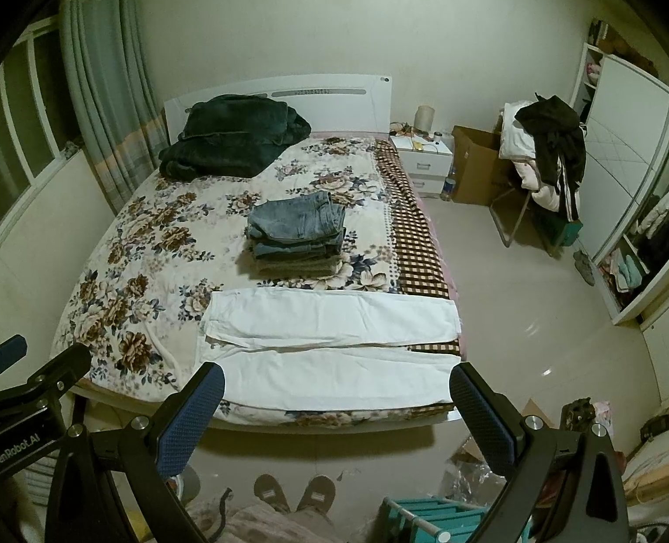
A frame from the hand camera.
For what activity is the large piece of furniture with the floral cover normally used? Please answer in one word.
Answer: Sleeping
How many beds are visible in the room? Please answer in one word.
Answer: One
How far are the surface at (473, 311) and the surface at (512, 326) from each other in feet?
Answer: 0.9
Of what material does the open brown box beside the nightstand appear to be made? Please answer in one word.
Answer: Cardboard
